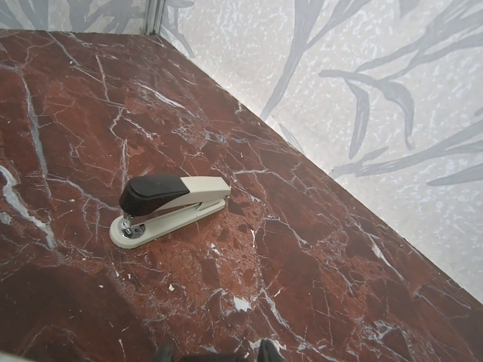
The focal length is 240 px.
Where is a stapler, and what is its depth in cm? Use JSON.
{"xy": [151, 193], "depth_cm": 21.7}
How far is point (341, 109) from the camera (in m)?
0.481
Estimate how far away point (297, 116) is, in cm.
53.6
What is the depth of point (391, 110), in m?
0.436
